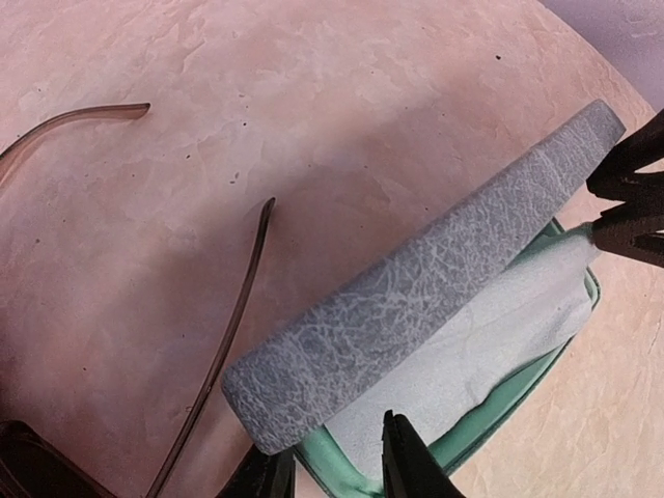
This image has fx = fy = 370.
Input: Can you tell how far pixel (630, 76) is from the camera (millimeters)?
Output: 274 millimeters.
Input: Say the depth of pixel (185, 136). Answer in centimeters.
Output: 15.8 centimeters.
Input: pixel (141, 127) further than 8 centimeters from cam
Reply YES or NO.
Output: YES.
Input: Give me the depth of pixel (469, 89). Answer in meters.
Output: 0.201 meters.
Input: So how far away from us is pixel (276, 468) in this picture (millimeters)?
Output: 71 millimeters.
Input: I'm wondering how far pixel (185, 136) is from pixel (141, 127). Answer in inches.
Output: 1.0 inches.
